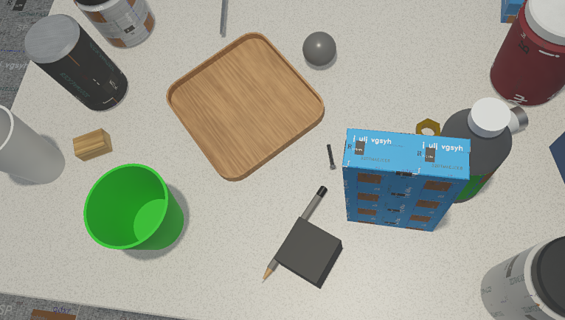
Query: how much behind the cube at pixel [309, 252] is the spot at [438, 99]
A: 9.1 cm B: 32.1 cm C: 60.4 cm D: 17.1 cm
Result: A
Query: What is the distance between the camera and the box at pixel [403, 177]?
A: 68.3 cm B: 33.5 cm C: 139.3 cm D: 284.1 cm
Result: B
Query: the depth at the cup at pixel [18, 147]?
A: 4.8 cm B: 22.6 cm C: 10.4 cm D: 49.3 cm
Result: D
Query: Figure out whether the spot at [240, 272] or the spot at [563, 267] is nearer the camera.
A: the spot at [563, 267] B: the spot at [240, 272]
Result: A
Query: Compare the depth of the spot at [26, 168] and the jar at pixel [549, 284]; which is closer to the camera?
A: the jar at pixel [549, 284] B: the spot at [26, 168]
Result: A
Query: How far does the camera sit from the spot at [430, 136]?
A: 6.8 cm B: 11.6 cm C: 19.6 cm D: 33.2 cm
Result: D
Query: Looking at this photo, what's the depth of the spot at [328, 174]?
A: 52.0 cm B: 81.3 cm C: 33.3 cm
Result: A
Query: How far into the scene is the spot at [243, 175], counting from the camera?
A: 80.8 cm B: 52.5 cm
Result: B
